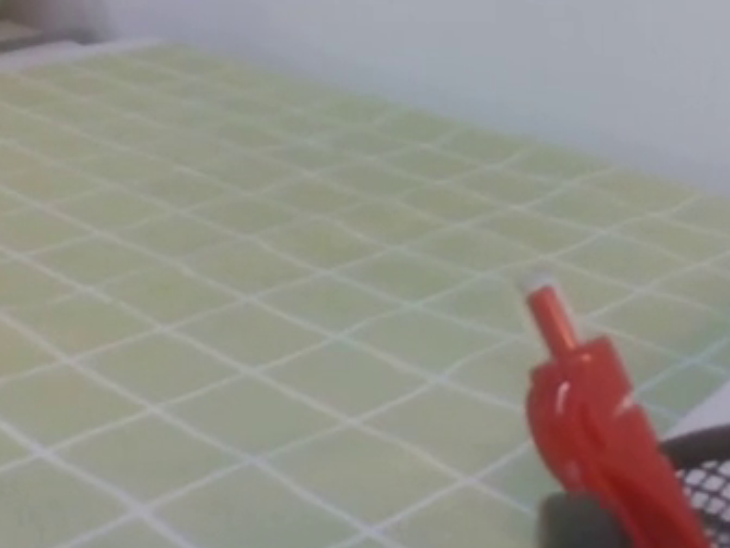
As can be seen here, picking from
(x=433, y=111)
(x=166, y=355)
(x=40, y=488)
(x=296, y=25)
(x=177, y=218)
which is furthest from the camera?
(x=296, y=25)

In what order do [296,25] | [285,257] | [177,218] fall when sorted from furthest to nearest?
[296,25]
[177,218]
[285,257]

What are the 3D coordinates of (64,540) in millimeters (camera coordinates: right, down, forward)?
(-79, 70, 343)

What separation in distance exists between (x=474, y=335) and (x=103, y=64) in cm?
45.7

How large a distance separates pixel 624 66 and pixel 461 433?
0.984ft

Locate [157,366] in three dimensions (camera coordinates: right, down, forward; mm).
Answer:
(-70, 31, 441)

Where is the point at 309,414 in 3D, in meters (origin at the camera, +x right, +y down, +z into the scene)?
(-0.017, 0.044, 0.410)

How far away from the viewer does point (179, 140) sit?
68.8cm

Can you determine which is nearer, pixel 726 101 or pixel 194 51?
pixel 726 101

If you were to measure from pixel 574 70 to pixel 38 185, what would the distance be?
0.27m

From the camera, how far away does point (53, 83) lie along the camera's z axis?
0.80 meters

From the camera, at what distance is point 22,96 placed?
0.77 metres

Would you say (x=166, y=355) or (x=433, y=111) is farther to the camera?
(x=433, y=111)

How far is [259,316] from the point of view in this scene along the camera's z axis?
48.1 centimetres

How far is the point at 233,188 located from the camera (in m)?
0.62

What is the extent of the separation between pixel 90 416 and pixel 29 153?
0.940 ft

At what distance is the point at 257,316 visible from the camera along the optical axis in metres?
0.48

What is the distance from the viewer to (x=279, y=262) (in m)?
0.53

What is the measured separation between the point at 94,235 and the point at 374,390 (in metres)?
0.18

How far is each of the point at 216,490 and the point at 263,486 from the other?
14 mm

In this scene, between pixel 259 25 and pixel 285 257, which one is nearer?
pixel 285 257

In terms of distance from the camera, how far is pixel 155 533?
0.35 metres

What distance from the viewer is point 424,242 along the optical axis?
0.55 meters
